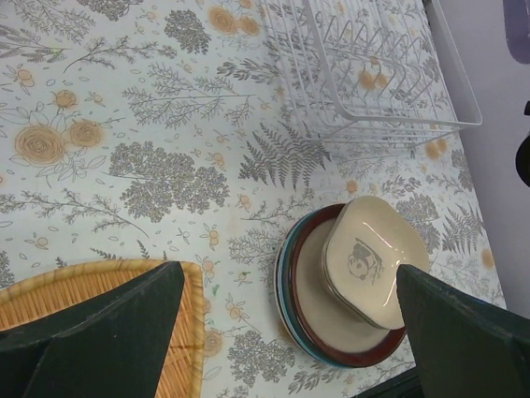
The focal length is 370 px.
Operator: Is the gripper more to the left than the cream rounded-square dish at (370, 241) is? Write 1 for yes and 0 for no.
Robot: 1
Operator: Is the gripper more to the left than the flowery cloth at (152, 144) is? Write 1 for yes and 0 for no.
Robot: 0
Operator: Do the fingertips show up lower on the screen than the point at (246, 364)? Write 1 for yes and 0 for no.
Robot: 0
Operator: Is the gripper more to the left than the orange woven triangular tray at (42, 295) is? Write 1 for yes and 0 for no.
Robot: 0
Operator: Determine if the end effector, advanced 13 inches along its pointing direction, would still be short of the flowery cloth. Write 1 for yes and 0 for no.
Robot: 0
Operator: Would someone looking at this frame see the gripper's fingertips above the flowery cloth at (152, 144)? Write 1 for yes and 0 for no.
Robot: 0
